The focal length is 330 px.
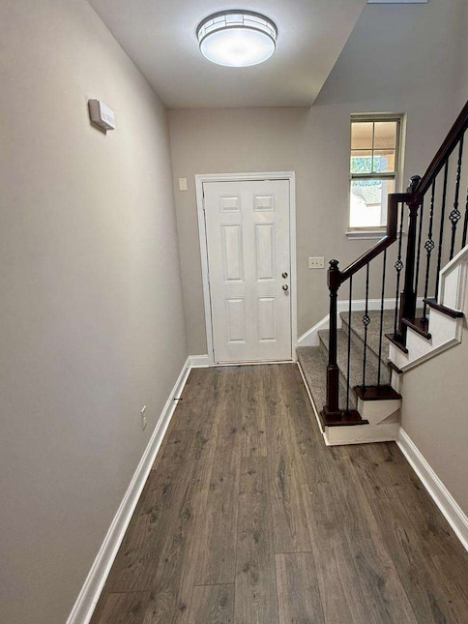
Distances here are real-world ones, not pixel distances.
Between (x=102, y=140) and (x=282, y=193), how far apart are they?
6.37 ft

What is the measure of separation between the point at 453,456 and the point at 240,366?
2.32 m

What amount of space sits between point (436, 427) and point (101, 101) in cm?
251

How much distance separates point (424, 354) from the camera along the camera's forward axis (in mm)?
1854

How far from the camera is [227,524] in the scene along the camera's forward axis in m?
1.79

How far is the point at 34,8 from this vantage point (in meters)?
1.19

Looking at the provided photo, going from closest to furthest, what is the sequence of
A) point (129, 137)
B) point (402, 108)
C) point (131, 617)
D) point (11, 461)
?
point (11, 461), point (131, 617), point (129, 137), point (402, 108)

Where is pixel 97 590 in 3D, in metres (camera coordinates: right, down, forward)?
(-0.57, 1.18, 1.52)

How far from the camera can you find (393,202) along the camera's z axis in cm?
206

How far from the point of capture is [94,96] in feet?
5.40

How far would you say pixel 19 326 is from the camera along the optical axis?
111 cm

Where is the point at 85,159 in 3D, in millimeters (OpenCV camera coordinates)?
(-674, -710, 1551)

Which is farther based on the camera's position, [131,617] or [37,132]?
[131,617]

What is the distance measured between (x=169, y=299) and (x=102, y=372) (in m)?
1.42

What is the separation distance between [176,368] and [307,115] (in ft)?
8.99

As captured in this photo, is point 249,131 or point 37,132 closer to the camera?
point 37,132

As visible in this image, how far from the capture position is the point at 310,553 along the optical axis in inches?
62.3

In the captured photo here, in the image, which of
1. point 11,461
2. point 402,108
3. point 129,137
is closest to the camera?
point 11,461

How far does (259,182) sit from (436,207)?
1793 mm

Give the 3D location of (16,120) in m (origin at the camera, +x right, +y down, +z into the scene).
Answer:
(-0.70, -0.63, 1.11)

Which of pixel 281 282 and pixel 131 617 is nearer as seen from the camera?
pixel 131 617

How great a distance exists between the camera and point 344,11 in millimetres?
1607

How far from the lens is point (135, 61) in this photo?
7.13 feet
